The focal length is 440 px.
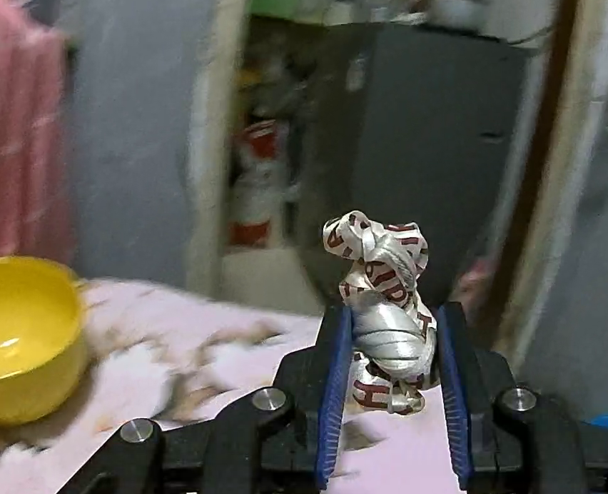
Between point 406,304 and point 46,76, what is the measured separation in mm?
502

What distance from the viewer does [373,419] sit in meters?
0.28

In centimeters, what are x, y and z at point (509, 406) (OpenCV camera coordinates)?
(3.7, 3.1, 7.2)

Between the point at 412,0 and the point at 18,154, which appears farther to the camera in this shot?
the point at 412,0

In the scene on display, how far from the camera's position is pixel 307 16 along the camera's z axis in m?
1.69

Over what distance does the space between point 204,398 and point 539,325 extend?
92.6 centimetres

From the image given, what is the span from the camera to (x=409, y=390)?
115mm

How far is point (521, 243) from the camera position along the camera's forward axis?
91.6 cm

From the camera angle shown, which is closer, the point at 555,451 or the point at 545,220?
the point at 555,451

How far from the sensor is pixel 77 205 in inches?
25.52

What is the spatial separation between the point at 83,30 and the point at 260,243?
1186 millimetres

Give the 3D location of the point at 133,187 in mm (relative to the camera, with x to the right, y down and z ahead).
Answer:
(-275, -88, 660)

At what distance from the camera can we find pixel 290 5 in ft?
5.21

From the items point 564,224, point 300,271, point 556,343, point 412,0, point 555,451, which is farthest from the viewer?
point 412,0

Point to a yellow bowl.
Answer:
(0, 348)

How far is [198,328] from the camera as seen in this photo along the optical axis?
33.8 cm

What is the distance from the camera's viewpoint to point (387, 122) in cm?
104.7

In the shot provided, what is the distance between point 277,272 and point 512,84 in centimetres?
98.0
